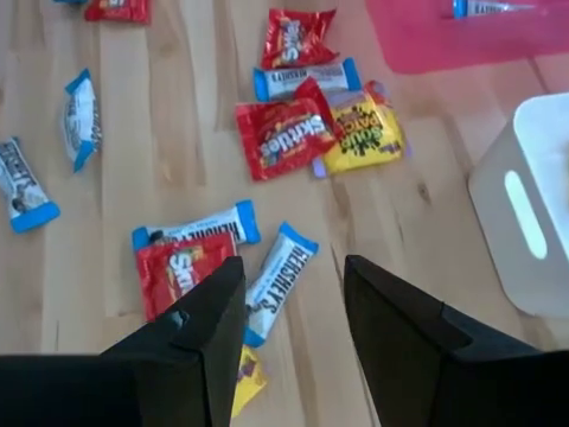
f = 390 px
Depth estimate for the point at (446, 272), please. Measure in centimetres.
29.2 centimetres.
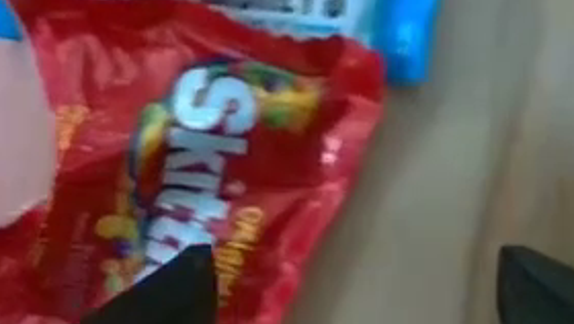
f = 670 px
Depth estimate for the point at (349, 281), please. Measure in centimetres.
12.0 centimetres.
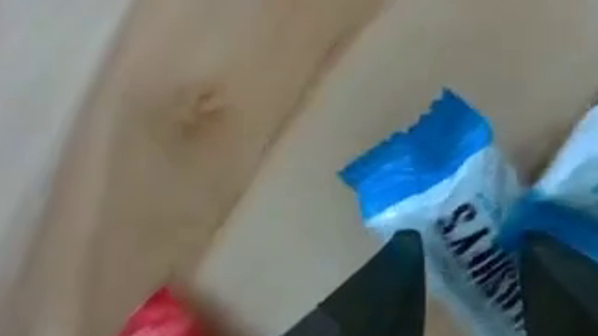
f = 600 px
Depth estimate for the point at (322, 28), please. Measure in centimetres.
12.1 centimetres.
